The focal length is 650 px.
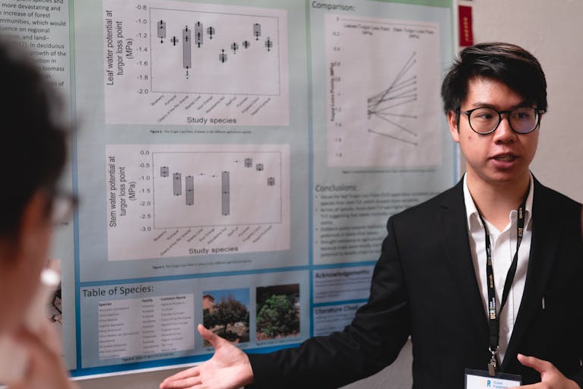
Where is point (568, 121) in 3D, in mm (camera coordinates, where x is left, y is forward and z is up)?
(-1035, 2370, 272)

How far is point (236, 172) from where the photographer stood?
1899mm

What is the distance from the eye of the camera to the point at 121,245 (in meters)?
1.78

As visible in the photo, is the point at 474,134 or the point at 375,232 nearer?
the point at 474,134

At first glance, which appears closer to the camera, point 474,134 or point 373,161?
point 474,134

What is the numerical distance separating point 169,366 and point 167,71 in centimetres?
82

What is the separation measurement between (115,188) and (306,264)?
60 centimetres

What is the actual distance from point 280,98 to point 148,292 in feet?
2.19

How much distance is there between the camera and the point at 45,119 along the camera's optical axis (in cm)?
60

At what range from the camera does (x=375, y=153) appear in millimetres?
2081

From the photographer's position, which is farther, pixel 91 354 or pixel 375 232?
pixel 375 232

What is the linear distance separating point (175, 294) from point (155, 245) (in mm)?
148

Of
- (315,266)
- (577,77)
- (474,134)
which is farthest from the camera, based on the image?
(577,77)

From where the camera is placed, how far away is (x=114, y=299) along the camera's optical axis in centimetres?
178

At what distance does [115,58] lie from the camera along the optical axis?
5.82 feet

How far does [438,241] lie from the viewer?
5.62 ft

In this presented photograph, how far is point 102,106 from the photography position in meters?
1.77

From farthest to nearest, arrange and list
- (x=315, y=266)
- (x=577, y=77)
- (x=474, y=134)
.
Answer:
(x=577, y=77) → (x=315, y=266) → (x=474, y=134)

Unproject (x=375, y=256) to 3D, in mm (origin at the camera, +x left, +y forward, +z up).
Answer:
(-272, 2105, -201)

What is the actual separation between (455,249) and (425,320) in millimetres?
208

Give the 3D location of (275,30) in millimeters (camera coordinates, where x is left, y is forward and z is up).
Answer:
(46, 1937, 484)

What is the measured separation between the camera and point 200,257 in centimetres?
186

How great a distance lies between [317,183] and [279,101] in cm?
27
